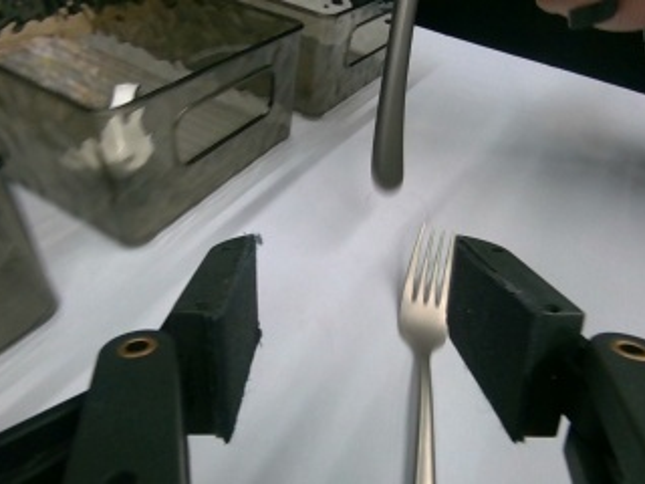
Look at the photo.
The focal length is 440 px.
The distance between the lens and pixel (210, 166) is 24.2 centimetres.
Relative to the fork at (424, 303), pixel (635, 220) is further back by 8.0 centimetres.
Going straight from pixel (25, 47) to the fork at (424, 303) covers 38.1 centimetres.
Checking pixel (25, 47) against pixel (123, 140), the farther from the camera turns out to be pixel (25, 47).
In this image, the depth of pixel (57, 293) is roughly 19.6 centimetres.
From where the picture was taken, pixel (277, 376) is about 18.4 centimetres away.
